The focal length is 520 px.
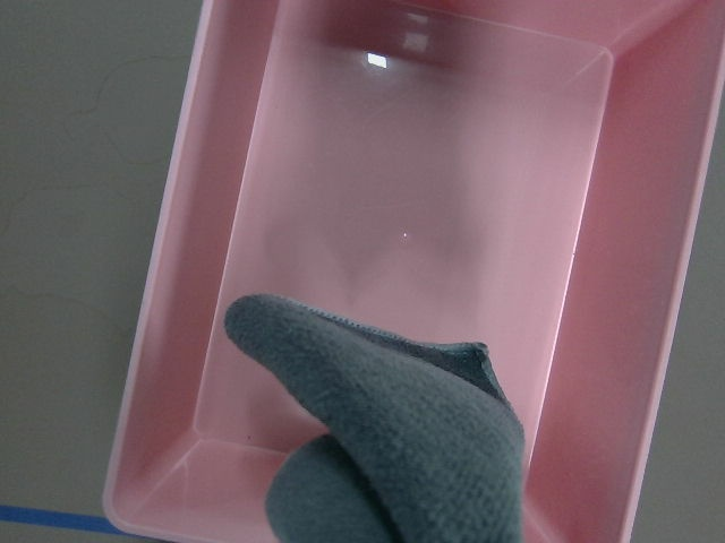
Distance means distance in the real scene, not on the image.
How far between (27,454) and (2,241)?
0.14 m

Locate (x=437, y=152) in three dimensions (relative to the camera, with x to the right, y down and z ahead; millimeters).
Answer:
(48, -77, 341)

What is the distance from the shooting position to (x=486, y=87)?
0.34 metres

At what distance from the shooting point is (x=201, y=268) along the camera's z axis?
0.29 meters

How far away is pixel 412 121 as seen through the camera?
1.117 feet

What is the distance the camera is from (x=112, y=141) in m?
0.34

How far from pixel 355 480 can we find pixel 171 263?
6.50 inches

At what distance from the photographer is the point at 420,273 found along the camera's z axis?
0.34 metres

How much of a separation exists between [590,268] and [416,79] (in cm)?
16.3

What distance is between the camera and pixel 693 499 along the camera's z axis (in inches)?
13.78

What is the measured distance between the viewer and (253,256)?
0.34 meters

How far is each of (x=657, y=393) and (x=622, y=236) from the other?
3.66 inches

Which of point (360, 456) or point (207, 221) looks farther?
point (207, 221)

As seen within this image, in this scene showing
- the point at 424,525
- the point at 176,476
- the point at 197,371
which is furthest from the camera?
the point at 197,371

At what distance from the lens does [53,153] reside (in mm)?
336

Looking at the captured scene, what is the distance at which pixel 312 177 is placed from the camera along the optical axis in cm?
33.9

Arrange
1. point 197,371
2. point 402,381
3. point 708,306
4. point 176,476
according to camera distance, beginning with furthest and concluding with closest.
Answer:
point 708,306 → point 197,371 → point 176,476 → point 402,381

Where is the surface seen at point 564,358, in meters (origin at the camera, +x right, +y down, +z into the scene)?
(0.127, 0.056, 0.332)

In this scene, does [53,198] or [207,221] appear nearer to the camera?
[207,221]

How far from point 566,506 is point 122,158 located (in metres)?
0.34

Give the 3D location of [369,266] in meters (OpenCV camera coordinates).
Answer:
(0.004, -0.002, 0.341)

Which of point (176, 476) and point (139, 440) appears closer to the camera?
point (139, 440)

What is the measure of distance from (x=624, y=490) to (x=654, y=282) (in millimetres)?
103
